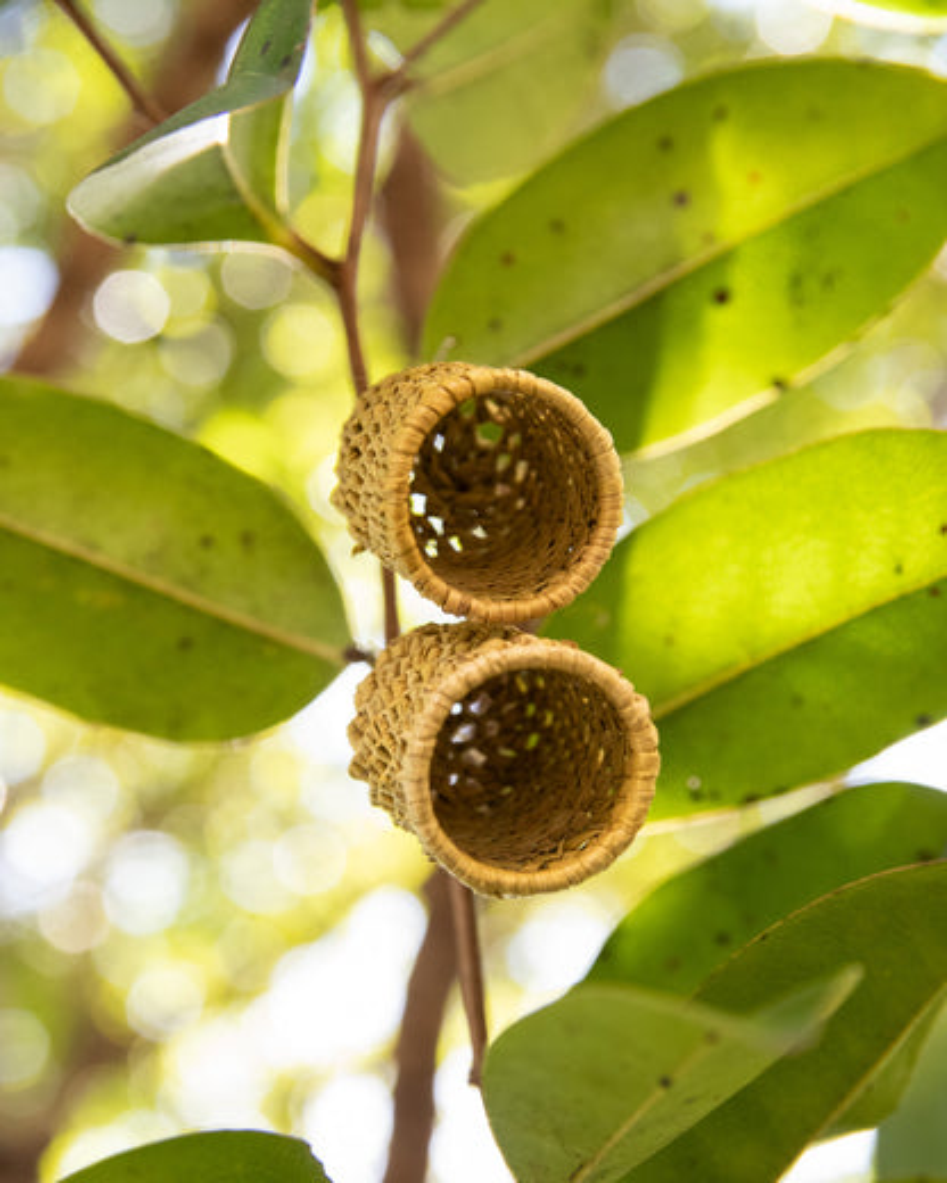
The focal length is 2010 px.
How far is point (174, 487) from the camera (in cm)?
25.4
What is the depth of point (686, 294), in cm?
26.1
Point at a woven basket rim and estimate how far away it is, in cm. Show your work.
Location: (406, 458)
Opposite edges: (451, 365), (545, 615)
Apparent size = √((545 - 451)² + (615 - 365)²) = 267 px
Real size ≈ 2.8 cm
Depth = focal length × real size / apparent size = 2010 × 2.8 / 267 = 21.1 cm
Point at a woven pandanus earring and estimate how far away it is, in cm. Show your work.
Location: (506, 754)
Opposite edges: (360, 685), (643, 820)
Apparent size = √((643 - 360)² + (820 - 685)²) = 314 px
Real size ≈ 3.3 cm
Depth = focal length × real size / apparent size = 2010 × 3.3 / 314 = 21.1 cm
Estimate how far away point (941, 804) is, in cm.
25.0
